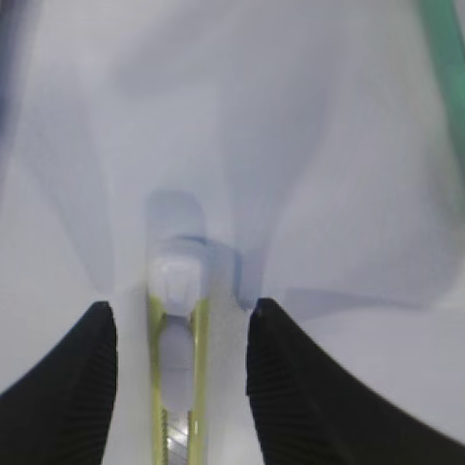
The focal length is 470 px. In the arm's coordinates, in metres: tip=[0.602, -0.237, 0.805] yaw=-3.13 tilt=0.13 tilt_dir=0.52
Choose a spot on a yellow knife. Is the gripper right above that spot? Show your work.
Yellow knife: pixel (179, 374)
Going straight down, the gripper lands at: (179, 313)
Error right in the image ≈ 0.000 m
Error up in the image ≈ -0.015 m
Image right, in the arm's axes = (cos(yaw), sin(yaw)) = (cos(-3.13), sin(-3.13)) = (-1.000, -0.012)
Image up, in the arm's axes = (-sin(yaw), cos(yaw)) = (0.012, -1.000)
Move = error right × image right + error up × image up = 0.000 × (-1.000, -0.012) + (-0.015) × (0.012, -1.000) = (0.000, 0.015) m
New position = tip + move = (0.602, -0.237) + (0.000, 0.015) = (0.602, -0.222) m
Length of the move = √(0.000² + 0.015²) = 0.015 m
Lined up (within 0.02 m)? 0.015 < 0.02, so yes
